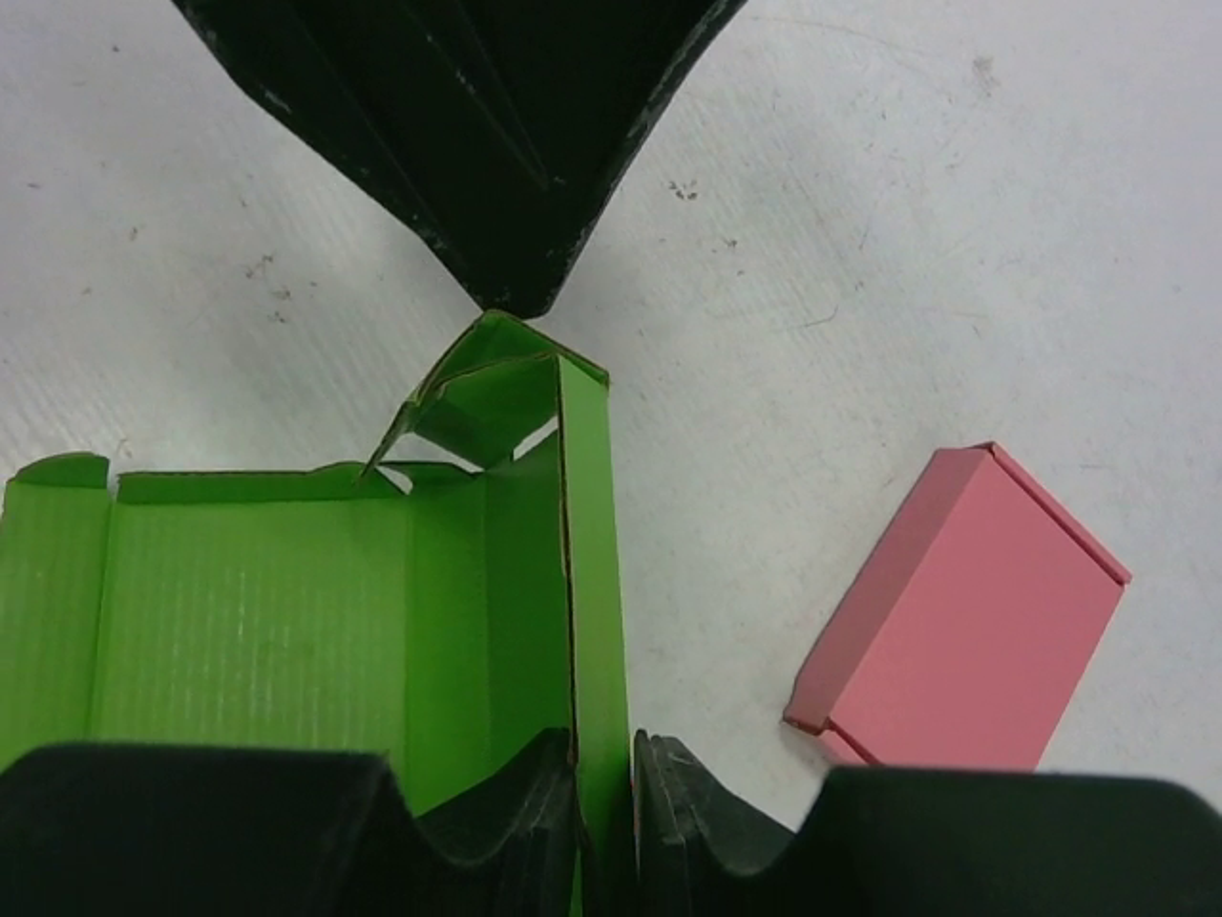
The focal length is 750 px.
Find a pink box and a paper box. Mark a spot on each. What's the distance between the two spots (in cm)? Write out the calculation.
Pink box: at (948, 660), depth: about 24.9 cm
Paper box: at (430, 625), depth: about 18.2 cm
Difference in the image plane: about 15.9 cm
Depth difference = 24.9 - 18.2 = 6.7 cm
Distance = sqrt(difference in the image plane^2 + depth difference^2) = sqrt(15.9^2 + 6.7^2) = 17.3 cm
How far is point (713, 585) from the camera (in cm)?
25.4
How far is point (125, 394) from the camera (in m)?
0.205
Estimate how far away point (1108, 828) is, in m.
0.033
